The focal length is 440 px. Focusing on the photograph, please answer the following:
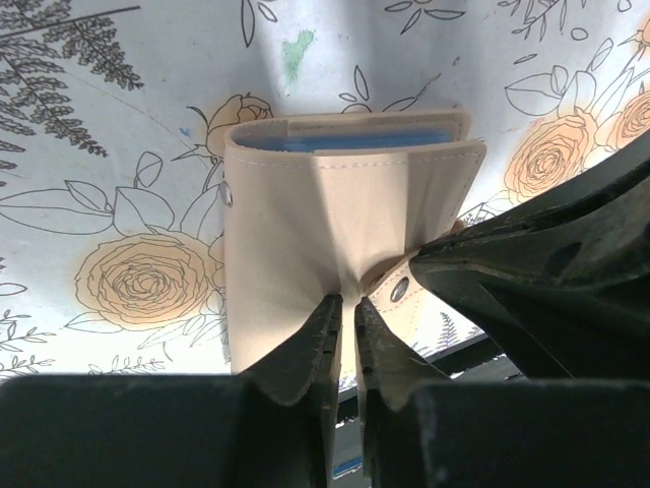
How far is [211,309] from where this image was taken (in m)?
0.154

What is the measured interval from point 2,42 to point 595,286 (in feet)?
0.379

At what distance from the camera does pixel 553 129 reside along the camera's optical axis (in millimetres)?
150

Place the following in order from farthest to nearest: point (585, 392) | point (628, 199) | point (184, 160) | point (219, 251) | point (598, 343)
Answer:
1. point (219, 251)
2. point (184, 160)
3. point (598, 343)
4. point (628, 199)
5. point (585, 392)

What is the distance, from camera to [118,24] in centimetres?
9.1

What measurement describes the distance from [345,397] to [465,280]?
135 millimetres

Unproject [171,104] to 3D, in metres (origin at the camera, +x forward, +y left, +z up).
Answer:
(0.105, 0.036, 0.033)

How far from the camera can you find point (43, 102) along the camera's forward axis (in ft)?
0.316

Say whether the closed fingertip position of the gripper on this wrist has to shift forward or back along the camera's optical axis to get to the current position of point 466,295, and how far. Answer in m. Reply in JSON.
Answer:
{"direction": "back", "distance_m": 0.021}

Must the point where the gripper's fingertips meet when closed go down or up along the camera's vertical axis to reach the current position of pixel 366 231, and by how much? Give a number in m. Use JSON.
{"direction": "up", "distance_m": 0.024}

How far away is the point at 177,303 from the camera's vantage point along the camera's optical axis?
0.147 metres

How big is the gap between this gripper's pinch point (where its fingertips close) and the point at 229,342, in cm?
4.8

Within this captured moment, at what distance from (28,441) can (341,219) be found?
94mm

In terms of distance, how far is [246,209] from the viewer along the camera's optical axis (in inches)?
4.47

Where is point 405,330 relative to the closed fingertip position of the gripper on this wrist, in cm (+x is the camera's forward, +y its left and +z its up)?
(4.5, -2.9, -1.9)

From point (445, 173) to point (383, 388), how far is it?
0.243ft

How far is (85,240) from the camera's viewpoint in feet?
0.396

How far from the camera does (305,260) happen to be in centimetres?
12.8

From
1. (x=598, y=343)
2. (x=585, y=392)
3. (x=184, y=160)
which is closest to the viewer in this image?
(x=585, y=392)

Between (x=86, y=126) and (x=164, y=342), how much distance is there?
82 mm

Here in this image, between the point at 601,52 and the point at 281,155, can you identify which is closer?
the point at 281,155

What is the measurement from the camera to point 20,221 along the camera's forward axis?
0.366ft

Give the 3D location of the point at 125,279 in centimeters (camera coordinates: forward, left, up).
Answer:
(13.3, 5.9, -1.0)

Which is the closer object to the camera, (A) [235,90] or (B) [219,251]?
(A) [235,90]

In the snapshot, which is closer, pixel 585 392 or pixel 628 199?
pixel 585 392

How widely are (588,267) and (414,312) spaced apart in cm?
12.7

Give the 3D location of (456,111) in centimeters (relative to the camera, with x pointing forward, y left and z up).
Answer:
(13.0, -4.0, 4.0)
